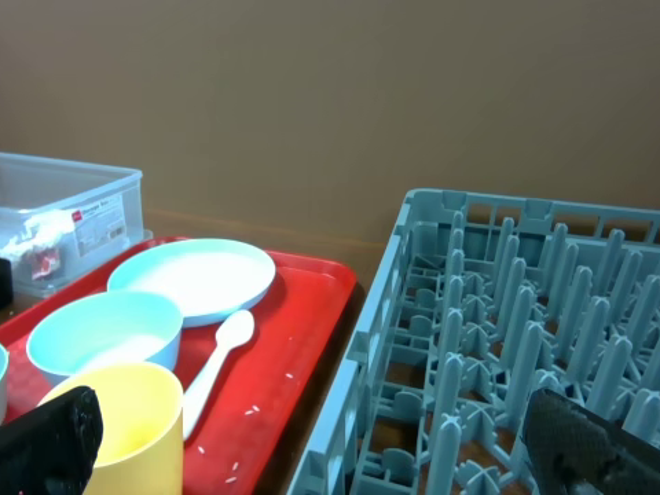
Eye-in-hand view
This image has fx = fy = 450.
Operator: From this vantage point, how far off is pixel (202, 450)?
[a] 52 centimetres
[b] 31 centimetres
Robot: b
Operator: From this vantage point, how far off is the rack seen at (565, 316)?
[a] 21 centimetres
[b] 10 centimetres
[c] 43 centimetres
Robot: c
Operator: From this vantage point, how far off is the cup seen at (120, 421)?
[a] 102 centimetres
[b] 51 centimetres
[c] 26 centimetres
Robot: c
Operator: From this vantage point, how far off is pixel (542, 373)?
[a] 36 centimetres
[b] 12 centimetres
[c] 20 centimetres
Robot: a
